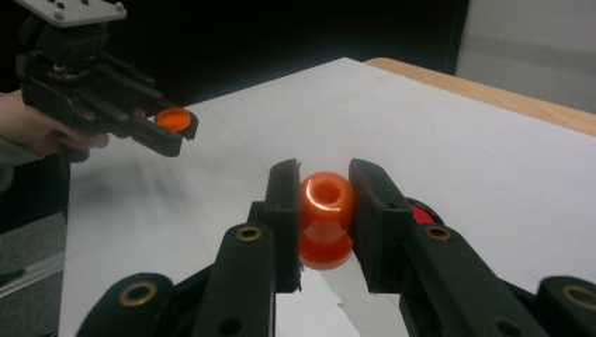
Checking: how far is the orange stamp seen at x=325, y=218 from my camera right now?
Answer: 82 mm.
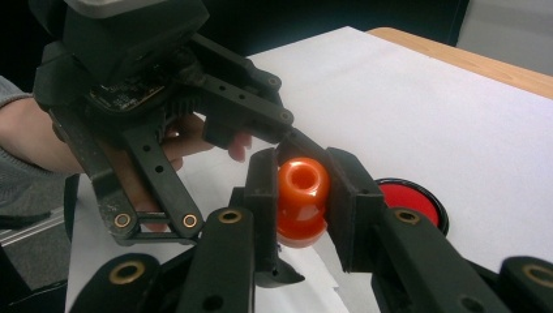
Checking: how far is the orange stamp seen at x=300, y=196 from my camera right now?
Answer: 90 mm.
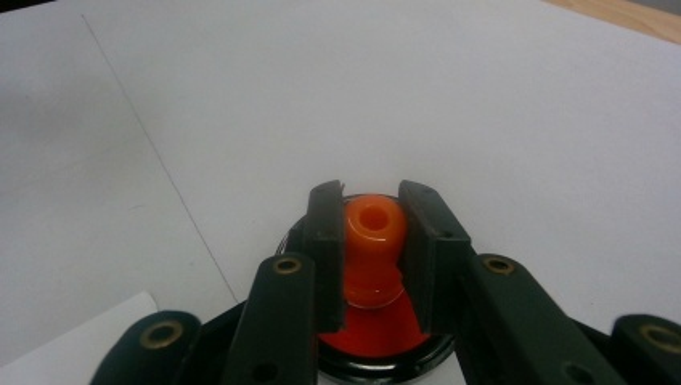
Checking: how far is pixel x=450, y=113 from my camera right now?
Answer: 189 mm.
